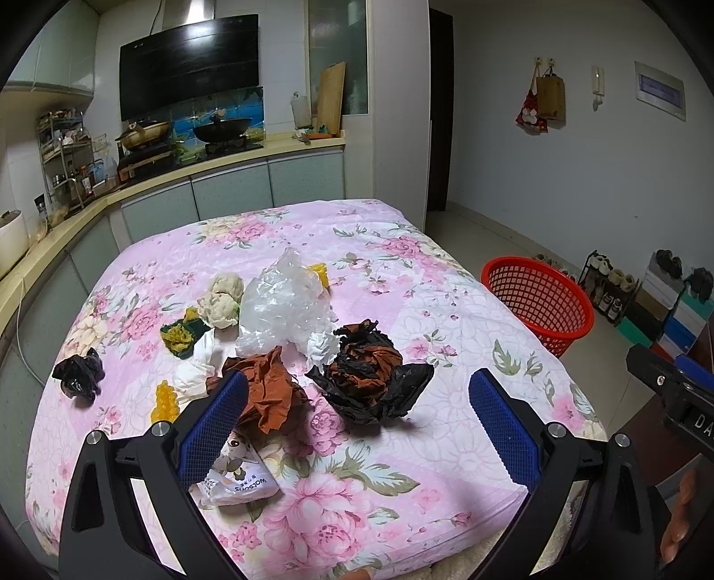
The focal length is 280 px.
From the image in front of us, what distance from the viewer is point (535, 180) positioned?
161.6 cm

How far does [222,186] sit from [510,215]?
6.859 ft

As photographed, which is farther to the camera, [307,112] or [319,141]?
[307,112]

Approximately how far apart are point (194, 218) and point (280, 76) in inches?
42.03

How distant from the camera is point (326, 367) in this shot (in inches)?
6.79

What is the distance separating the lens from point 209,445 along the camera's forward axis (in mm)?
72

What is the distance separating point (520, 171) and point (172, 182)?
7.432 ft

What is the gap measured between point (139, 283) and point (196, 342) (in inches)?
9.07

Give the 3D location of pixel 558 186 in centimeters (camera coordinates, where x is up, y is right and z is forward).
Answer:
(78.4, 144.3, 146.1)

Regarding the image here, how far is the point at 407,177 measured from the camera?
117.3 centimetres

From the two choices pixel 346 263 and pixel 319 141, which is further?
pixel 319 141

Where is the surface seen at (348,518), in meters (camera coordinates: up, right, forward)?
(-0.148, -0.005, 0.139)

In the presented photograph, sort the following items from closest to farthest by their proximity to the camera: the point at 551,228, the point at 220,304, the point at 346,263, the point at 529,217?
the point at 220,304 → the point at 346,263 → the point at 551,228 → the point at 529,217

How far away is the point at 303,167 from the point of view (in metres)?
1.188

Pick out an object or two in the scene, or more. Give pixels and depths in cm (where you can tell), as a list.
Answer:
- brown crumpled paper (268,388): 15.6 cm
- green-yellow sponge (181,335): 24.5 cm
- white paper ball (322,347): 21.7 cm
- kitchen counter (134,188): 83.1 cm
- clear plastic bag (286,304)
- small black bag (78,373)

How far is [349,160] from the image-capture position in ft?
4.014

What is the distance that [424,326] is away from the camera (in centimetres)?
28.2

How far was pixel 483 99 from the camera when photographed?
1655 millimetres
